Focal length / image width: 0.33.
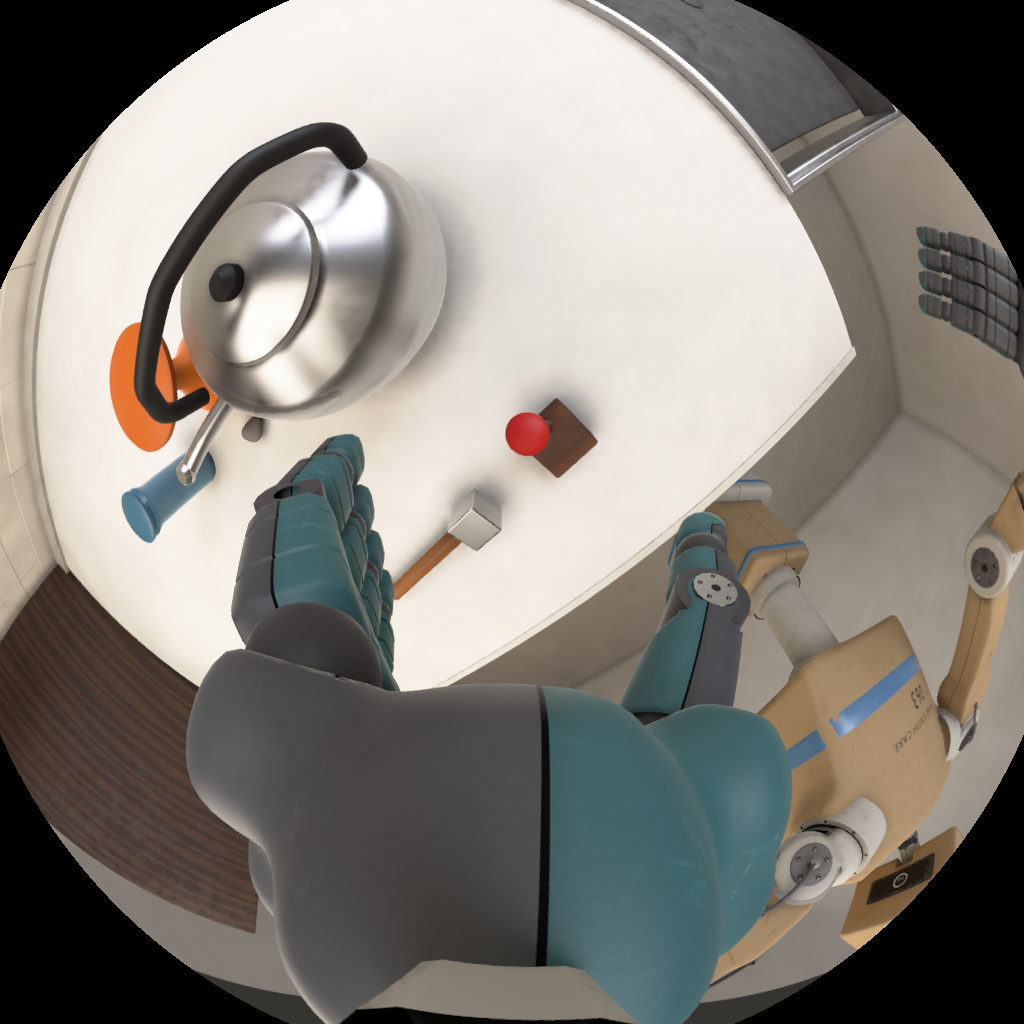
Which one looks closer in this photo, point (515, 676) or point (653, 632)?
point (653, 632)

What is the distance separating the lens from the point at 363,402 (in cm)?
32.8

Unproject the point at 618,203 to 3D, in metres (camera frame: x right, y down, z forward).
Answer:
(0.106, -0.308, 0.223)

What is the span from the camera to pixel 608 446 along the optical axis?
371mm

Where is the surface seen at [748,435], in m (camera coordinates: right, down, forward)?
(0.317, -0.102, 0.366)

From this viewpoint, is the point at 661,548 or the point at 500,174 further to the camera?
the point at 661,548

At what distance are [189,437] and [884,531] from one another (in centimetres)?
278.5

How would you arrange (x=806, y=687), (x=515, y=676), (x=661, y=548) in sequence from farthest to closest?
(x=515, y=676) > (x=661, y=548) > (x=806, y=687)

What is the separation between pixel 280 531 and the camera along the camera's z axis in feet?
0.22

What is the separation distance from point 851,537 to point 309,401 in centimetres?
246.5

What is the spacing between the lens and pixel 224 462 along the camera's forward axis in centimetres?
34.6

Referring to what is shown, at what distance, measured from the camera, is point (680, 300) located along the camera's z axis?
10.99 inches

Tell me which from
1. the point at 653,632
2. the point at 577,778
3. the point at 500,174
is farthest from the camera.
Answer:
the point at 653,632

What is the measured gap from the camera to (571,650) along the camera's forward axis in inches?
82.35

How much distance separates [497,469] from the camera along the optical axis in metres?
0.38

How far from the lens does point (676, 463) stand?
386 millimetres

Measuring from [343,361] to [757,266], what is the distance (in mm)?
444

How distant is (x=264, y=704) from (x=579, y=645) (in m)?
2.26

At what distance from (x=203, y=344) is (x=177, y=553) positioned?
59.0cm

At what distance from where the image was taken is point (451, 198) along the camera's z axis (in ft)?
0.72

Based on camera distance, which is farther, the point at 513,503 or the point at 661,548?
the point at 661,548

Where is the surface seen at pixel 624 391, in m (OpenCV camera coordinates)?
(0.122, -0.131, 0.336)

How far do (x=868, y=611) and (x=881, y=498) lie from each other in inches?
29.60
